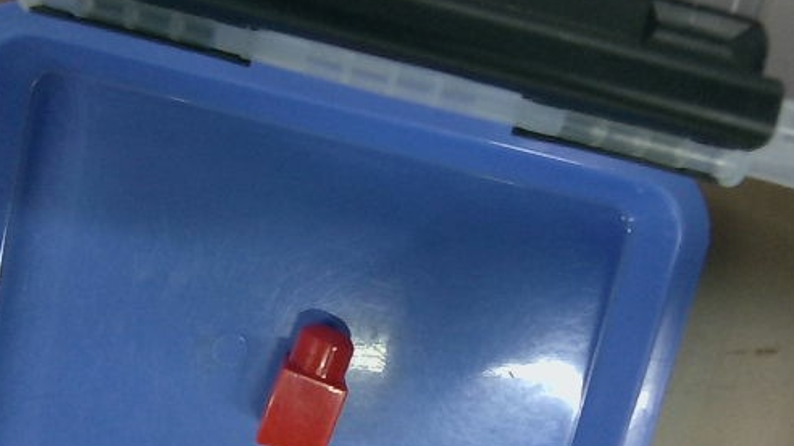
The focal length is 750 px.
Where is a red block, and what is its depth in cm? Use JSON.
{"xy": [309, 396], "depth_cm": 33.4}
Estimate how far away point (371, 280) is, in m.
0.357
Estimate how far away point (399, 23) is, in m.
0.172
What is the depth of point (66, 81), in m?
0.339
